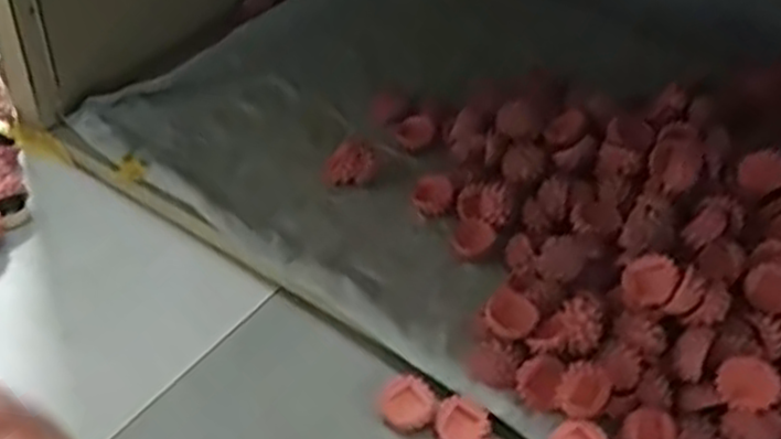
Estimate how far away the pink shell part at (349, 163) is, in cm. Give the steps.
Edges: (324, 164), (377, 164)
Real size ≈ 2.4 cm
Size in the image = 377 - 324 = 53 px
Focal length ≈ 850 px
Distance from the camera = focal length × real size / size in the image = 850 × 2.4 / 53 = 38.5 cm
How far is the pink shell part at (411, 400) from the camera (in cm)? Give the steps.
Edges: (378, 403), (437, 403)
Real size ≈ 2.2 cm
Size in the image = 437 - 378 = 59 px
Distance from the camera = focal length × real size / size in the image = 850 × 2.2 / 59 = 31.7 cm
